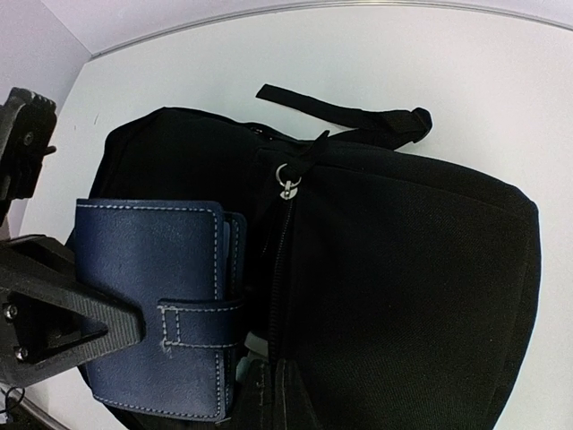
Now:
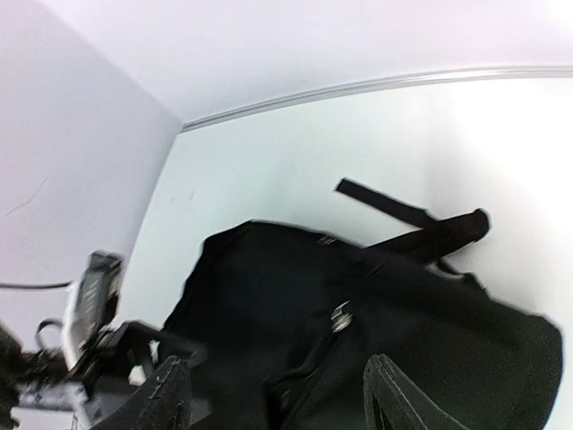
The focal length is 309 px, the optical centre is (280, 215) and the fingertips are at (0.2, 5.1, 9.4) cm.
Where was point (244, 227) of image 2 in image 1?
[158, 112]
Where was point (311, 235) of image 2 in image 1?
[238, 123]
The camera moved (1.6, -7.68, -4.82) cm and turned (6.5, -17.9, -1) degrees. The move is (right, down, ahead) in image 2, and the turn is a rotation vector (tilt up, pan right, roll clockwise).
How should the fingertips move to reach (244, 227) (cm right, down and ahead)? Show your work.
Same point in image 1: (158, 112)
Lens distortion: too large to triangulate
Estimated depth ~ 33.9 cm
Right of the camera = (x - centre x) * depth / focal length = (244 - 280) * 33.9 / 309 = -3.9 cm
Down from the camera = (y - centre y) * depth / focal length = (227 - 215) * 33.9 / 309 = 1.3 cm
From the fingertips = (right, down, depth) - fingertips = (-3.9, 1.3, 33.9) - (0.2, 5.1, 9.4) = (-4.1, -3.8, 24.5) cm
If I closed now, would that point be between the fingertips? no
